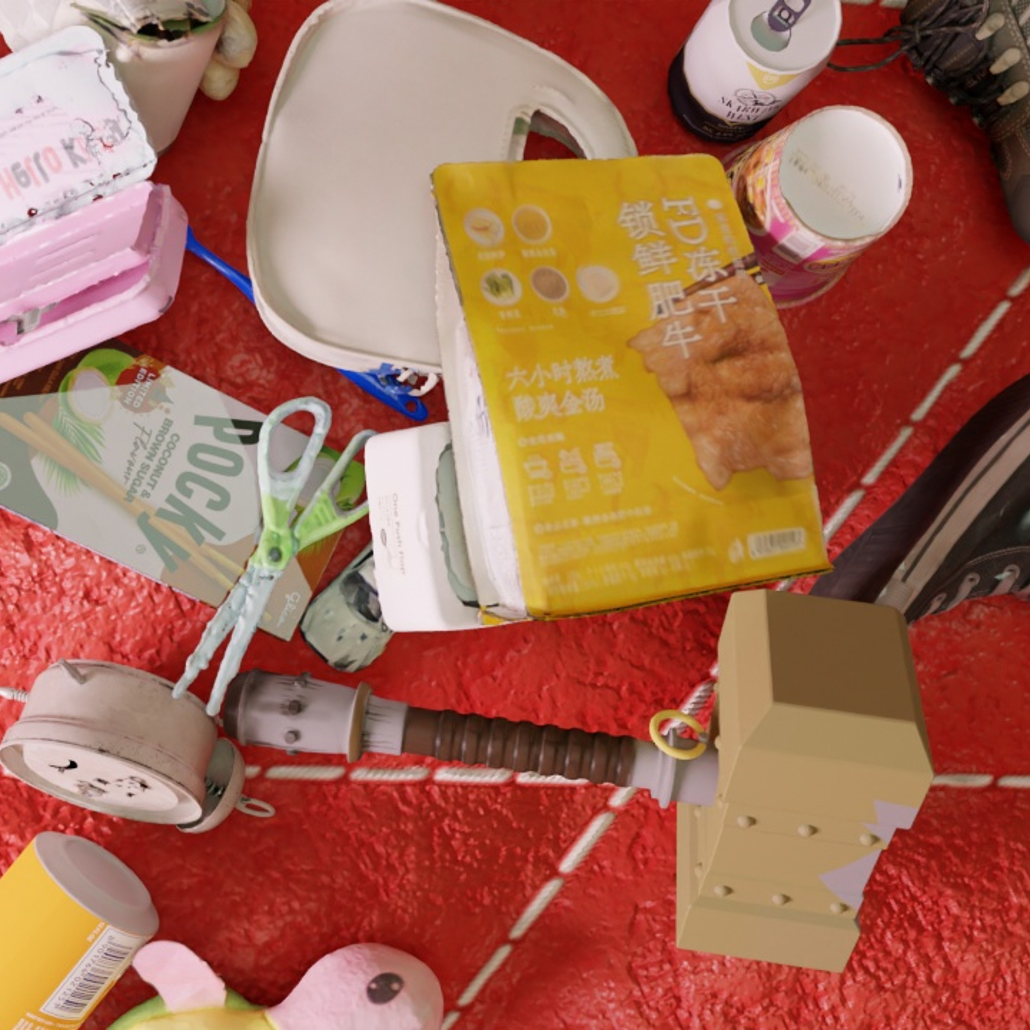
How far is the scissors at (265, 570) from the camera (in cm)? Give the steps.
Opposite edges: (322, 399), (217, 714)
Physical span across the line of sight ≈ 16.8 cm
Span in the image = √((322 - 217)² + (714 - 399)²) = 332 px
Focal length ≈ 1310 px
Depth = focal length × physical span / span in the image = 1310 × 16.8 / 332 = 66.3 cm
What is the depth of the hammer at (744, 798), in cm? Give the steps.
Opposite edges: (225, 704), (924, 803)
Physical span across the line of sight ≈ 35.3 cm
Span in the image = √((924 - 225)² + (803 - 704)²) = 706 px
Depth = focal length × physical span / span in the image = 1310 × 35.3 / 706 = 65.5 cm
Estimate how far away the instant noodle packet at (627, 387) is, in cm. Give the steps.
Opposite edges: (595, 161), (654, 603)
Physical span across the line of sight ≈ 21.8 cm
Span in the image = √((654 - 595)² + (603 - 161)²) = 446 px
Depth = focal length × physical span / span in the image = 1310 × 21.8 / 446 = 64.0 cm
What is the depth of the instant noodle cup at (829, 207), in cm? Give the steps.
Opposite edges: (749, 236), (909, 154)
Physical span across the line of sight ≈ 9.5 cm
Span in the image = √((909 - 749)² + (236 - 154)²) = 180 px
Depth = focal length × physical span / span in the image = 1310 × 9.5 / 180 = 69.1 cm
